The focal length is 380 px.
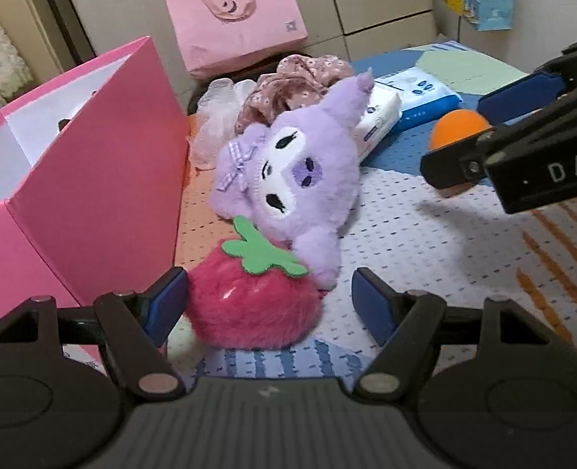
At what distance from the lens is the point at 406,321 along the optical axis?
8.9 cm

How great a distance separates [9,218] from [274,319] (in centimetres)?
10.2

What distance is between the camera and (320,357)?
0.153 metres

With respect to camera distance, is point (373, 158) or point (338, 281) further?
point (373, 158)

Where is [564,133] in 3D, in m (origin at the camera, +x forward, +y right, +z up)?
(0.078, 0.074, 0.024)

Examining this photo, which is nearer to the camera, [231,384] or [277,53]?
[231,384]

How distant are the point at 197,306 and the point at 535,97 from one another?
0.187 meters

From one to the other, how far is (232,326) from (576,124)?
0.138 metres

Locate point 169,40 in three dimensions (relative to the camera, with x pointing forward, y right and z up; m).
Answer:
(0.893, -0.324, 0.522)

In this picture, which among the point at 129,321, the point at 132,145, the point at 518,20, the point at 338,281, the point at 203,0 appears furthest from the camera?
the point at 203,0

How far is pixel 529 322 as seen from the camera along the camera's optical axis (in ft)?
0.256

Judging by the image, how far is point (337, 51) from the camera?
3.394 feet

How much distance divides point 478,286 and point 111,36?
1.049 meters

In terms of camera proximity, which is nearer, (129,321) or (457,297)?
(129,321)

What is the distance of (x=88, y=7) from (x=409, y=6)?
96.7 centimetres

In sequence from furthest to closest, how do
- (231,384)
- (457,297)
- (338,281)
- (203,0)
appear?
(203,0) > (338,281) > (457,297) > (231,384)

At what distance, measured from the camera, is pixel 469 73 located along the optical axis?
30.7cm

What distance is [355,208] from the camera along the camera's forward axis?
0.712ft

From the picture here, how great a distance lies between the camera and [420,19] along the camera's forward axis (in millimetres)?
1027

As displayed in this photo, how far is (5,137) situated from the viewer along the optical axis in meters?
0.316

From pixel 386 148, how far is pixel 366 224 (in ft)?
0.249

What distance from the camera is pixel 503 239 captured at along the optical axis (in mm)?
167

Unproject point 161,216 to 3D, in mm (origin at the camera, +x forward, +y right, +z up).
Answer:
(225, -78, 10)
